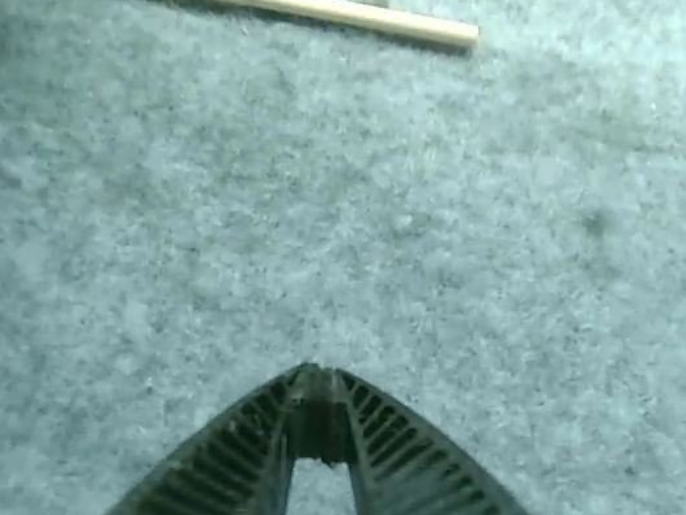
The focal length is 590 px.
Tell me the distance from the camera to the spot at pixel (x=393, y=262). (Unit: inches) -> 6.6 inches
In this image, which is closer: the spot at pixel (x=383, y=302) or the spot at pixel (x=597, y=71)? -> The spot at pixel (x=383, y=302)
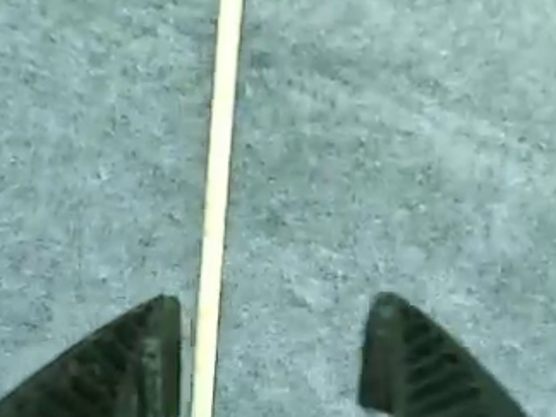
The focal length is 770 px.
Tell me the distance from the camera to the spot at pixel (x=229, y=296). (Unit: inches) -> 8.2 inches
